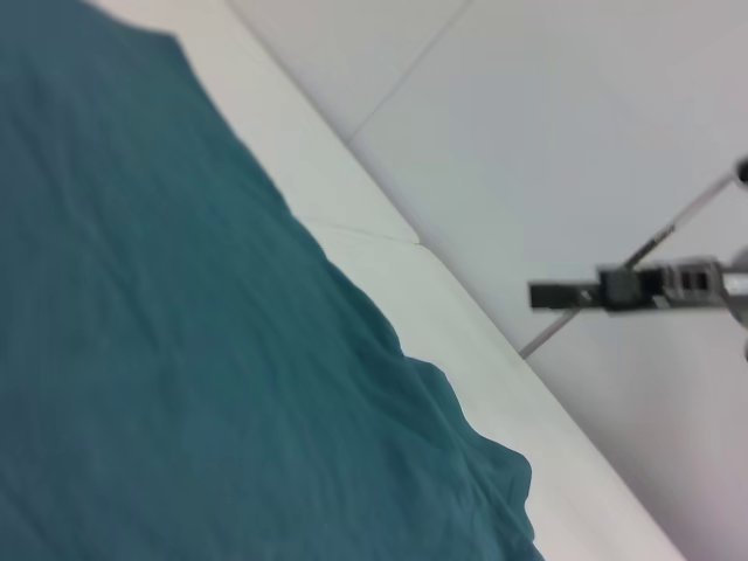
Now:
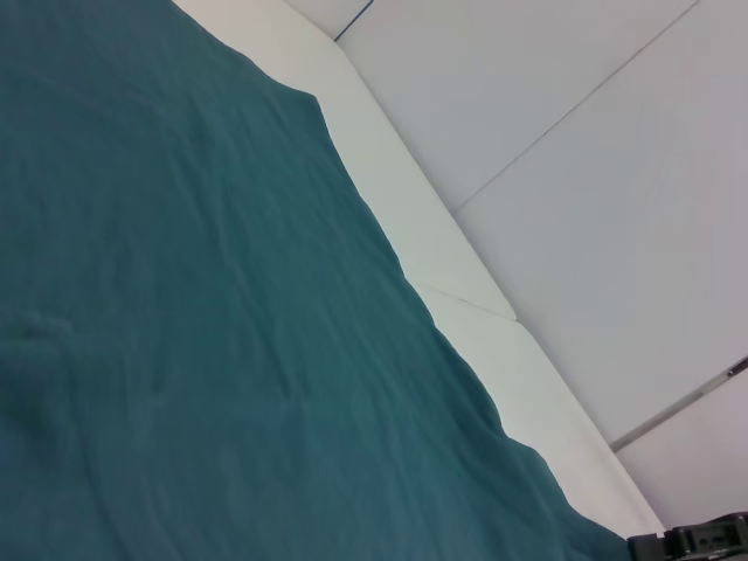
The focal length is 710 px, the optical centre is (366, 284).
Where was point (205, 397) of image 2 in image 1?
[55, 366]
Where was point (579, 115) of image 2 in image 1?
[457, 27]
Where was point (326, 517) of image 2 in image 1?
[207, 467]
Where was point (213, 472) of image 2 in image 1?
[69, 442]
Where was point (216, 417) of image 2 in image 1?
[71, 385]
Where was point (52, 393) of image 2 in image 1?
out of view
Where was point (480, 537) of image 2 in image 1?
[381, 459]
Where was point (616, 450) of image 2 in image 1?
[525, 357]
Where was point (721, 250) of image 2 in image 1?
[604, 149]
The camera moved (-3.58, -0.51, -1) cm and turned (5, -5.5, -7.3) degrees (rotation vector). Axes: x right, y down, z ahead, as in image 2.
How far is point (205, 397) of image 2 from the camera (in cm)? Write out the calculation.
In image 1: (55, 366)
Lens distortion: small
Without the rotation = (55, 366) rotated by (-5, 5.5, 7.3) degrees = (119, 390)
Shift in x = 119 - 205 = -86 px
Pixels from centre = 119 - 366 = -247 px
Depth = (focal length * move right - pixels from centre * move ahead) / shift = (710 * (-3.58) - (-247) * (-1)) / (-86) = (-2541.8 - 247) / (-86) = -2788.8 / (-86) = 32.4 cm
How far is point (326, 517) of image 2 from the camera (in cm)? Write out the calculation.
In image 1: (207, 467)
Lens distortion: small
Without the rotation = (207, 467) rotated by (-5, 5.5, 7.3) degrees = (248, 513)
Shift in x = 248 - 326 = -78 px
Pixels from centre = 248 - 366 = -118 px
Depth = (focal length * move right - pixels from centre * move ahead) / shift = (710 * (-3.58) - (-118) * (-1)) / (-78) = (-2541.8 - 118) / (-78) = -2659.8 / (-78) = 34.1 cm
